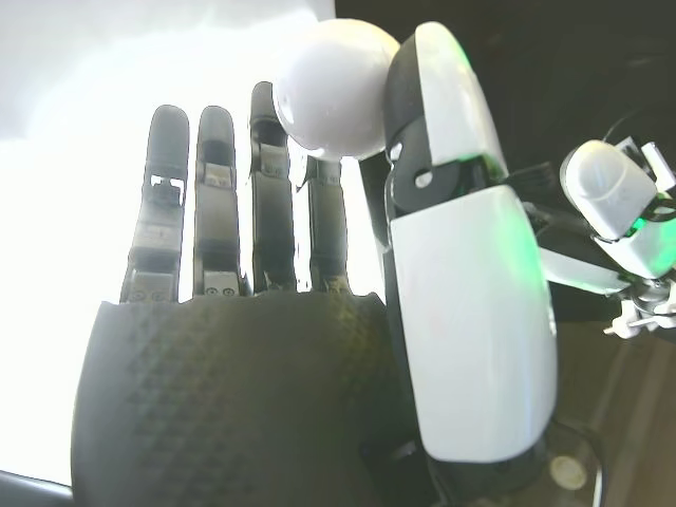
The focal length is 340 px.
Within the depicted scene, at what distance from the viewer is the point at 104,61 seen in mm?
285

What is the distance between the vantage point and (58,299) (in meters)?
0.31

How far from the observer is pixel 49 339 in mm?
316

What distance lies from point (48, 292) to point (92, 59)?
0.709 ft

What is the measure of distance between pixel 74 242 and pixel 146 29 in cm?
21.2

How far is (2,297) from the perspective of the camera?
286mm

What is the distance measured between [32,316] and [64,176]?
136mm

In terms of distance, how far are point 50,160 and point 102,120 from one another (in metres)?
0.06

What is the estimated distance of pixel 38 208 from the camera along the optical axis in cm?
28.6

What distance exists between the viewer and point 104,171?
1.016 ft

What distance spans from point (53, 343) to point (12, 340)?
0.03 meters

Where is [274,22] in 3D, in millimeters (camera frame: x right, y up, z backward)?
(-75, 284, -370)

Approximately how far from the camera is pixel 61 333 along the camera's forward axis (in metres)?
0.32

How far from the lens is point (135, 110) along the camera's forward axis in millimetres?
313

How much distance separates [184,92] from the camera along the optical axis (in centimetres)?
33.4

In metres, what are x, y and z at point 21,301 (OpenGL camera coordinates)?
(-0.295, -0.027, -0.295)

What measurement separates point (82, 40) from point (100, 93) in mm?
43

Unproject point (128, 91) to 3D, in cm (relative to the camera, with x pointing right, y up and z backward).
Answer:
(-19.9, 17.0, -30.5)
